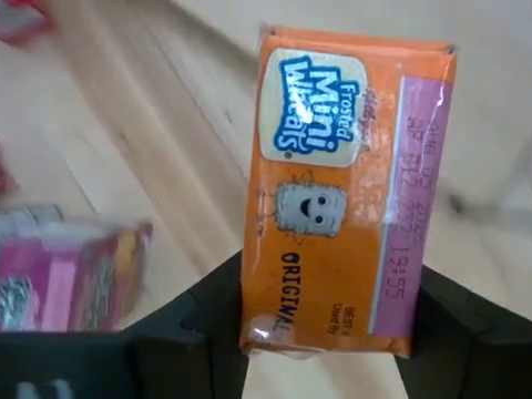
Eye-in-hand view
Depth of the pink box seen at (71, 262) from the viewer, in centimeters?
18.2 centimeters.
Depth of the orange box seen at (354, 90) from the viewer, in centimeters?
6.9 centimeters.
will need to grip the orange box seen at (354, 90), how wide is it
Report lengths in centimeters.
3.7 centimeters.
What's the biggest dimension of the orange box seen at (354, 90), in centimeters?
6.4 centimeters.
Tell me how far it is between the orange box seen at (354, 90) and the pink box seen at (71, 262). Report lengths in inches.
6.9 inches.
